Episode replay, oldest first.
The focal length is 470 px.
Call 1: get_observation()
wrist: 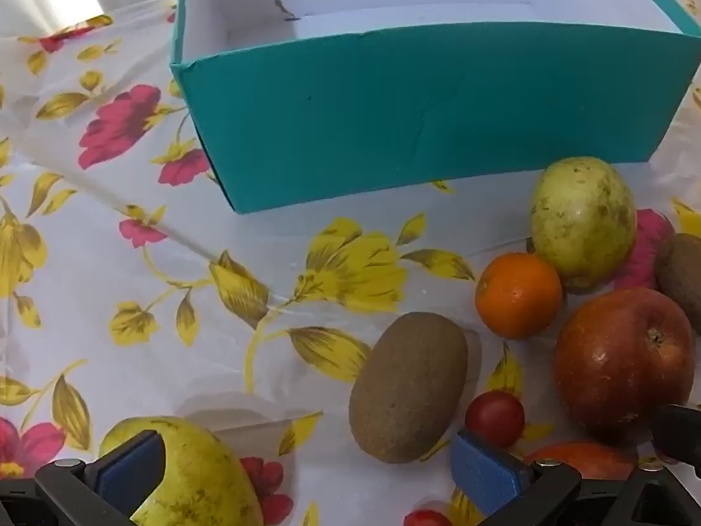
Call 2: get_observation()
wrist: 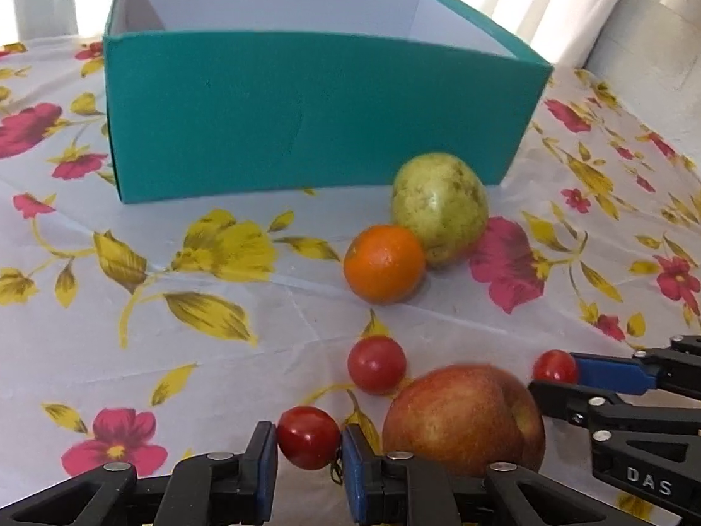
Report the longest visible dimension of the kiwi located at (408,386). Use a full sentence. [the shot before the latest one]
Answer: The estimate for the length of the kiwi located at (408,386) is 6.6 centimeters.
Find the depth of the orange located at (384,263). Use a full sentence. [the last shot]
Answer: The camera's distance to the orange located at (384,263) comes out to 22.4 centimeters.
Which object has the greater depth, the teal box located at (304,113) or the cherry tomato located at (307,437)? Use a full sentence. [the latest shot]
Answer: Depth comparison of the teal box located at (304,113) and the cherry tomato located at (307,437): the farther is the teal box.
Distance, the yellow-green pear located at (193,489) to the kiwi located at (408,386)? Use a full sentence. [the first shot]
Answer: A string stretched from the yellow-green pear located at (193,489) to the kiwi located at (408,386) would measure 9.0 centimeters.
